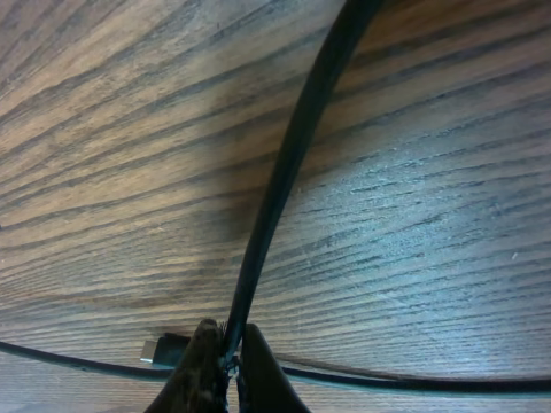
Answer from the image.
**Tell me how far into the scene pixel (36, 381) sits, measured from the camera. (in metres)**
0.23 metres

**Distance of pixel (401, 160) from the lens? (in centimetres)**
9 centimetres

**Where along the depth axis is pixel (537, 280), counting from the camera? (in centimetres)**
10 centimetres

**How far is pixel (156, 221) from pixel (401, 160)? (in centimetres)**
7 centimetres

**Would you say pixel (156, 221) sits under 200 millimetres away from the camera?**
yes

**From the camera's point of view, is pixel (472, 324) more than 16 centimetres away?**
no

